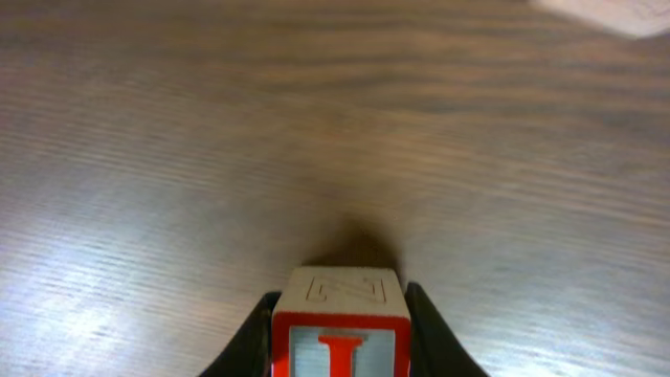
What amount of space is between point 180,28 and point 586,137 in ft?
0.389

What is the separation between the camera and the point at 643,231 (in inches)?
3.75

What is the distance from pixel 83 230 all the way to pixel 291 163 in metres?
0.072

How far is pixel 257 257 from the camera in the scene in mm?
106

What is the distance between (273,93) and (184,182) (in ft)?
0.127

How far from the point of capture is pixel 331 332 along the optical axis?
0.076m

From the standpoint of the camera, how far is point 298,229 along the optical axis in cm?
10.3

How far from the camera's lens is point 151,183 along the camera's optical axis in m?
0.105

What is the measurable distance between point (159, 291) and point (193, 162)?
44 mm

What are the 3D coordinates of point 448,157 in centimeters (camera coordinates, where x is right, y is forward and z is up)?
(3.2, 9.7, 0.9)

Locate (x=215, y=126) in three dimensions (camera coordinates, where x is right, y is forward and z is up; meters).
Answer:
(-0.036, 0.101, 0.019)

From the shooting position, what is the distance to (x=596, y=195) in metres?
0.095

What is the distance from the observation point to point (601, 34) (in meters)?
0.089

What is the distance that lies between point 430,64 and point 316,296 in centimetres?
6.9

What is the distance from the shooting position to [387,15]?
3.64 inches

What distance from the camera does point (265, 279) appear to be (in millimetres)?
107

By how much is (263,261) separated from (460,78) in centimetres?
7.9

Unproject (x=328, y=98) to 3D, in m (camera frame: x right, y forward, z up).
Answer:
(-0.002, 0.097, 0.026)
